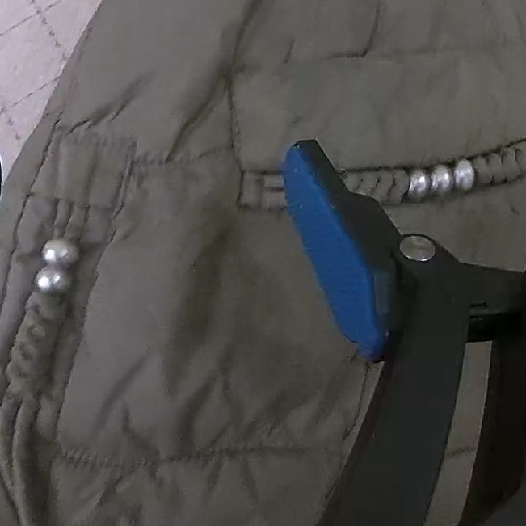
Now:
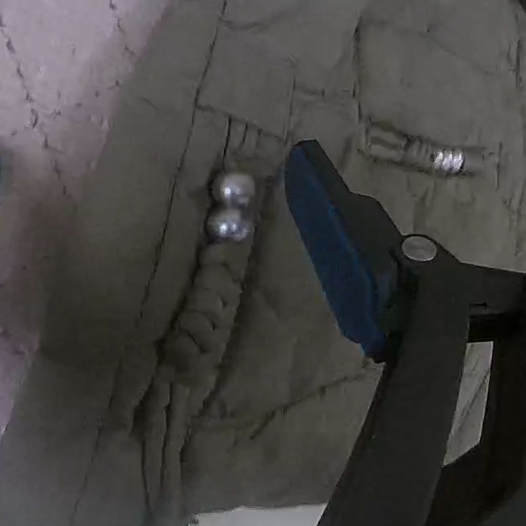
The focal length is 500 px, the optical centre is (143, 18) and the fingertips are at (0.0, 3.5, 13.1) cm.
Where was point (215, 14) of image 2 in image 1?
[52, 124]
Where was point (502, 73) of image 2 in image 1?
out of view
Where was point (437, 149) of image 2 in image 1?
[413, 173]
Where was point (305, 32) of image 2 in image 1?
[136, 112]
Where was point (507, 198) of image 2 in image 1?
out of view
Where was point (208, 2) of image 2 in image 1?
[51, 116]
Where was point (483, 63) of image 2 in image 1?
[493, 37]
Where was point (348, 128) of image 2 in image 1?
[199, 188]
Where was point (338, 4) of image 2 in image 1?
[175, 75]
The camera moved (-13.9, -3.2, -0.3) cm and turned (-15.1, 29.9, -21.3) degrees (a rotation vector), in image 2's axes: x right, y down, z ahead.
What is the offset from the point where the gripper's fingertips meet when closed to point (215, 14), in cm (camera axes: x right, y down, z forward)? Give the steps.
Match in image 1: (52, 124)
Lens distortion: small
With the camera's turn undone = (52, 124) rotated by (15.1, -29.9, 21.3) degrees = (-289, -109)
Disparity in x = -289 − 215 = -504 px
Pixels from centre = -289 − 143 = -432 px
Depth = (focal length × move right − pixels from centre × move ahead) / disparity = (500 × (-13.9) − (-432) × (-0.3)) / (-504) = (-6950 − 129.6) / (-504) = -7079.6 / (-504) = 14.0 cm
Right of the camera = (x − centre x) × depth / focal length = (215 − 143) × 14.0 / 500 = 2.0 cm
Down from the camera = (y − centre y) × depth / focal length = (14 − 18) × 14.0 / 500 = -0.1 cm
From the fingertips = (right, down, depth) − fingertips = (2.0, -0.1, 14.0) − (0.0, 3.5, 13.1) = (2.0, -3.6, 0.9) cm
Between the fingers? no
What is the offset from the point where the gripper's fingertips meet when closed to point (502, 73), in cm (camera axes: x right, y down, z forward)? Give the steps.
Match in image 1: out of view, so can't triangulate
Depth ≈ 23.3 cm
Right of the camera ≈ 20.9 cm
Down from the camera ≈ 3.1 cm
From the fingertips = (right, down, depth) − fingertips = (20.9, 3.1, 23.3) − (0.0, 3.5, 13.1) = (20.9, -0.4, 10.2) cm
Between the fingers? no
